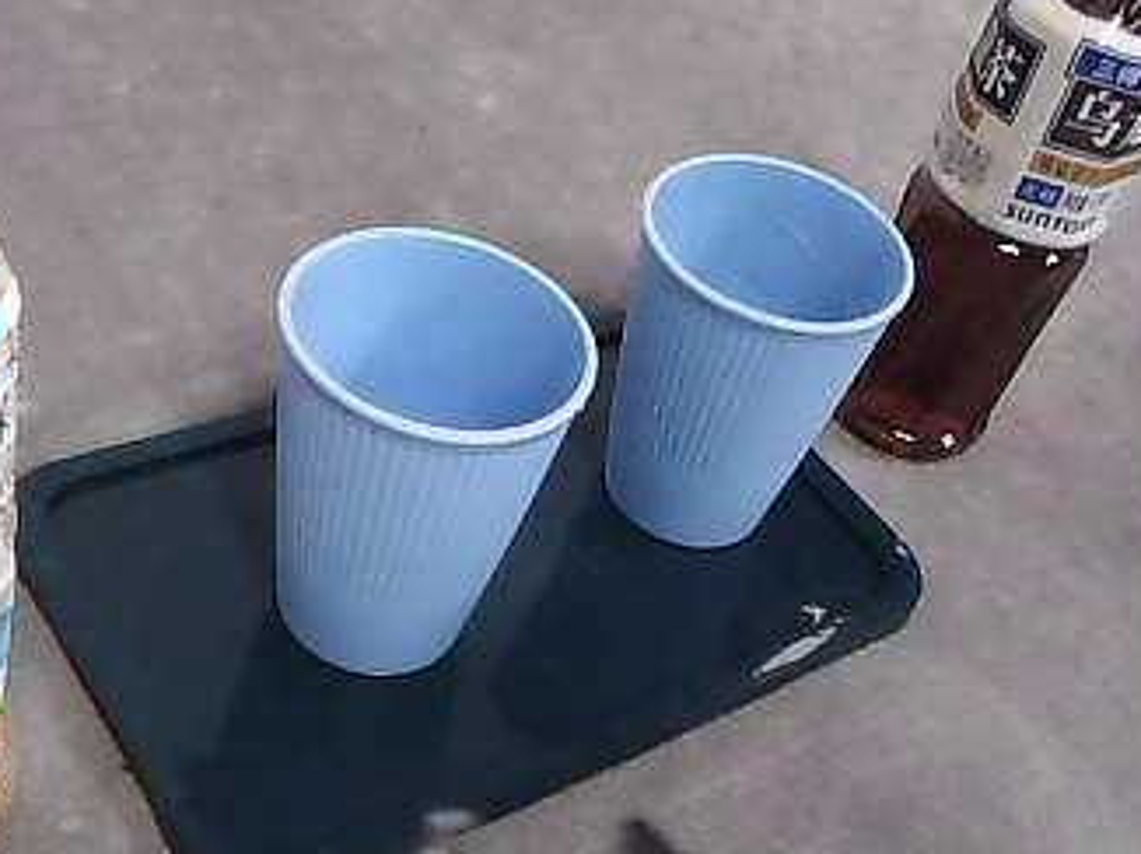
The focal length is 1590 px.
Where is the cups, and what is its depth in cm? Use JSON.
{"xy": [418, 474], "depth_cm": 39.0}
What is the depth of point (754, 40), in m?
0.79
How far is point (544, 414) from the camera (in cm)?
42.7
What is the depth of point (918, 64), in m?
0.81
